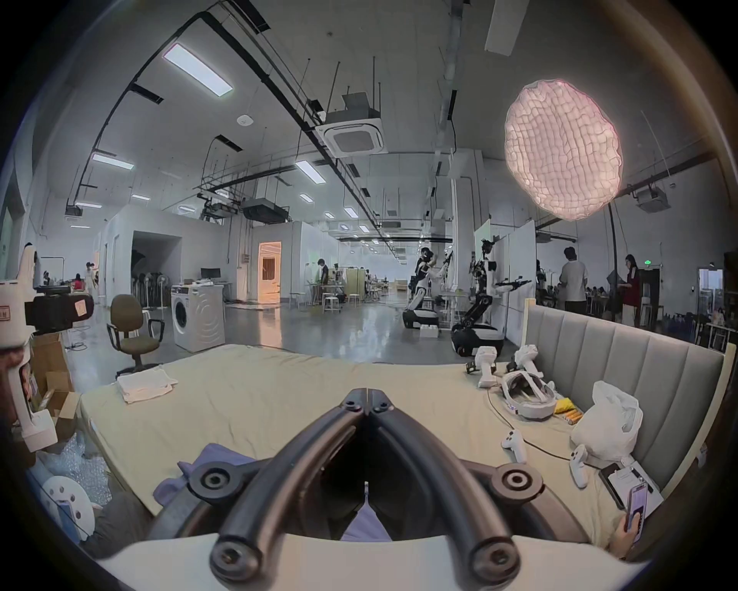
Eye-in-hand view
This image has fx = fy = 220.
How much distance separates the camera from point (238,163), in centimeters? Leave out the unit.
584.2

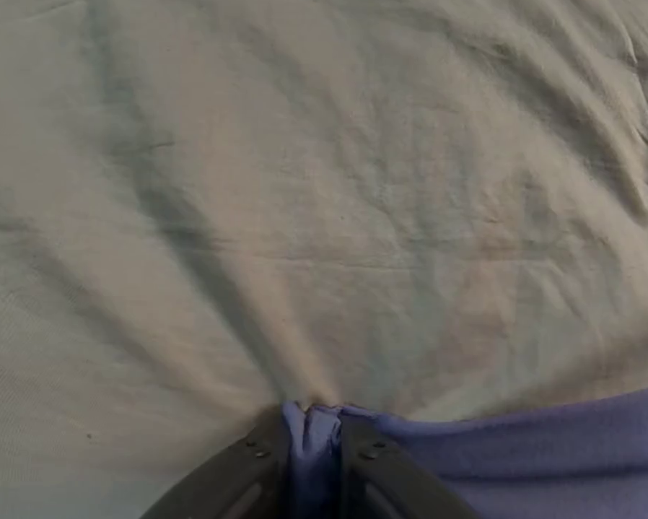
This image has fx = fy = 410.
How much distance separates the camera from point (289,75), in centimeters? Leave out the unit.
11.4

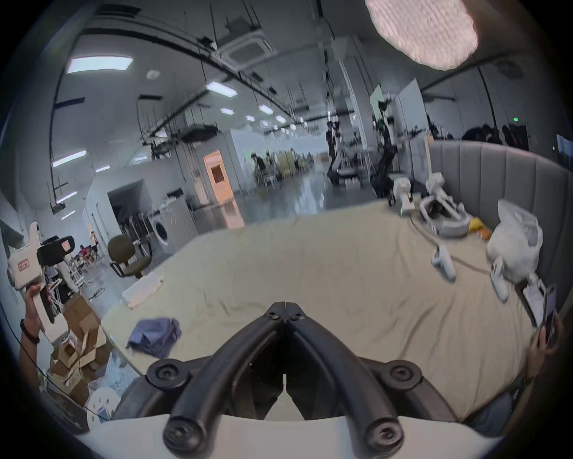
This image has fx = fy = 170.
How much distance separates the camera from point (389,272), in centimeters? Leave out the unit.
45.4

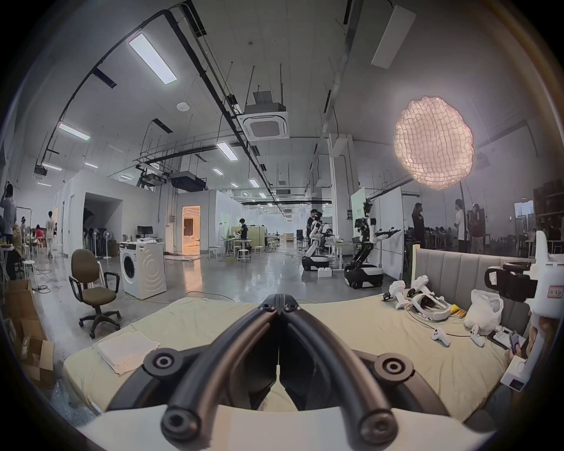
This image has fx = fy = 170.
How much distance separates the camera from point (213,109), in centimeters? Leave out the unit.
435.6

